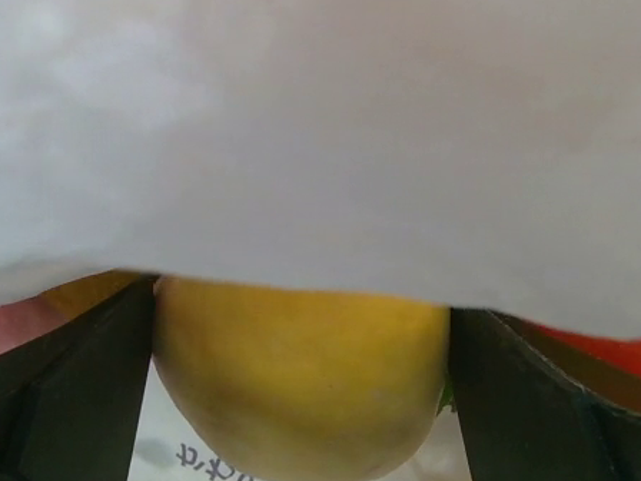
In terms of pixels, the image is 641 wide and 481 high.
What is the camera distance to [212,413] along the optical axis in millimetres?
126

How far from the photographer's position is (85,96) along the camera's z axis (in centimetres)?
15.2

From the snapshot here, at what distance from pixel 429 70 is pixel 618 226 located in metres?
0.070

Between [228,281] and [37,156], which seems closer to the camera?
[228,281]

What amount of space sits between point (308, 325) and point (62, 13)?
11.0 cm

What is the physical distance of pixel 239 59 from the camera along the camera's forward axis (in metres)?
0.152

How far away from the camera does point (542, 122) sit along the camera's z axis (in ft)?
0.529

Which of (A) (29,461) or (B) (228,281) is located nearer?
(A) (29,461)

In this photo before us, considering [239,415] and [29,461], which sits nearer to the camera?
[29,461]

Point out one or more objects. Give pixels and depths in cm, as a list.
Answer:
- yellow fruit [301, 372]: 11.7 cm

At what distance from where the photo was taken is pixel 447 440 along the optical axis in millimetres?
196

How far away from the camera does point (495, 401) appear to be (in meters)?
0.109

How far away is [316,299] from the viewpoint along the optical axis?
0.389 feet

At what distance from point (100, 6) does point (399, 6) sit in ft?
0.269

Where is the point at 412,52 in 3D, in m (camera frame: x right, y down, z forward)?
(0.025, -0.052, 0.154)

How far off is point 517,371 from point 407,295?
1.27 inches

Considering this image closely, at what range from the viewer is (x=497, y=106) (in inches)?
6.24

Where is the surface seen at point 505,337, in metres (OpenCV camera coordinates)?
(0.034, 0.018, 0.105)
